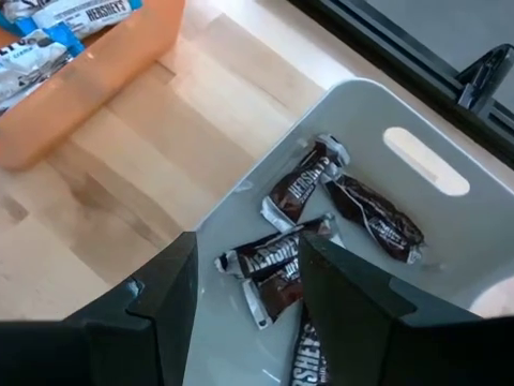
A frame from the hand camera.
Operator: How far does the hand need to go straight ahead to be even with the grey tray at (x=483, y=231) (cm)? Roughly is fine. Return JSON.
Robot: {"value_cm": 8}
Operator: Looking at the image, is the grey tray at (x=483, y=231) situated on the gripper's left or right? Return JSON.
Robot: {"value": "right"}
